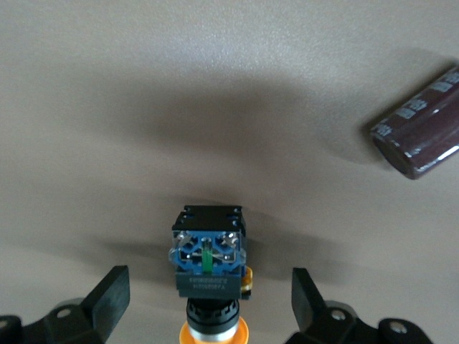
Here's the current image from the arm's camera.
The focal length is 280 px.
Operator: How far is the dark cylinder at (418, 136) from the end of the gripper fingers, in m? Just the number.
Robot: 0.126
